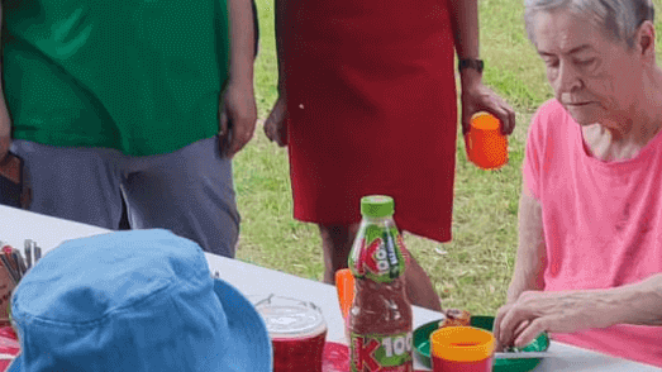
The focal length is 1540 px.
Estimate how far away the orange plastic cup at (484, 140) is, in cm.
353.5
